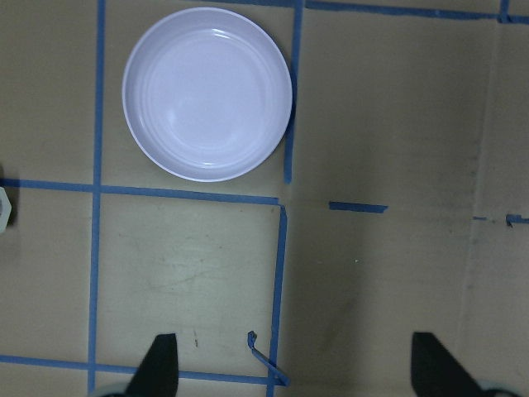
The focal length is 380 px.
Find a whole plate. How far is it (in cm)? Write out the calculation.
Position in the image: (207, 93)
Edges: (121, 94), (292, 94)
Size in the image = 292 - 121 = 171 px
Real size ≈ 20.2 cm
Depth = focal length × real size / size in the image = 380 × 20.2 / 171 = 44.9 cm
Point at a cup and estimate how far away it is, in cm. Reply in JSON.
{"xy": [2, 208], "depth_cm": 47.4}
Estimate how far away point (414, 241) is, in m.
0.487
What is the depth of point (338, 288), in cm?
49.5
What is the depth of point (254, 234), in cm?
49.0
